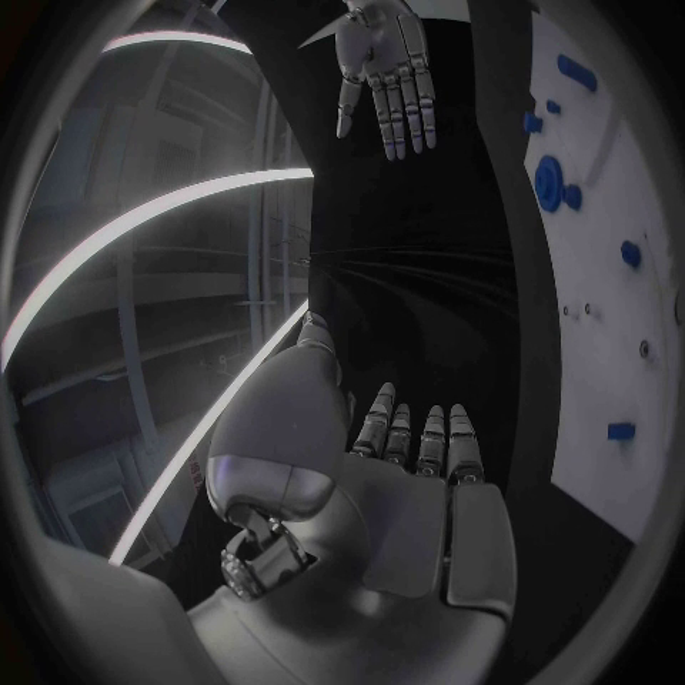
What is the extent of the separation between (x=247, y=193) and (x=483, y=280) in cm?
244.6

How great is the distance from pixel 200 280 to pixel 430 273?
2.040m

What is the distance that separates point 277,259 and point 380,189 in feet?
4.584

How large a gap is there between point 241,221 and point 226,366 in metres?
1.344

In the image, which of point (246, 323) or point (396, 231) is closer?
point (396, 231)

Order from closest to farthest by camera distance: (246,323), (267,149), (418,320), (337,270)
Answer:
(418,320), (337,270), (267,149), (246,323)

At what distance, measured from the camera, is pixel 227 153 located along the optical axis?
5.013 feet

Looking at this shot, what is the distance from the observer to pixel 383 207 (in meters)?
1.118

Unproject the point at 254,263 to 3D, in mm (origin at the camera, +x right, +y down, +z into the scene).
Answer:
(-979, -690, 1887)

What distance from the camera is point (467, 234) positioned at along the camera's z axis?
832 millimetres

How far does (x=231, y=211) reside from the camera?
70.86 inches

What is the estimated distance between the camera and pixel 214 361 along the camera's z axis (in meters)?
2.066

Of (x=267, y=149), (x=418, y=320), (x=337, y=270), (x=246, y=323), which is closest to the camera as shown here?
(x=418, y=320)

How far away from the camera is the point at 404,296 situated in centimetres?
91.2

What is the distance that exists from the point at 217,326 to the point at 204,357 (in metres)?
0.370

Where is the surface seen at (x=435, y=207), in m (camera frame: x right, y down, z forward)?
(0.494, -0.604, 0.917)

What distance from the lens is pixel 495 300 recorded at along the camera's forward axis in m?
0.698

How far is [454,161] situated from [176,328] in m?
2.565

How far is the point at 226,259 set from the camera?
73.42 inches

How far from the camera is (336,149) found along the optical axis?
1148mm

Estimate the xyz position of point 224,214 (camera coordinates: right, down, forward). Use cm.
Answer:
(-135.0, -114.8, 174.3)

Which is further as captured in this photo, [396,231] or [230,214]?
[230,214]
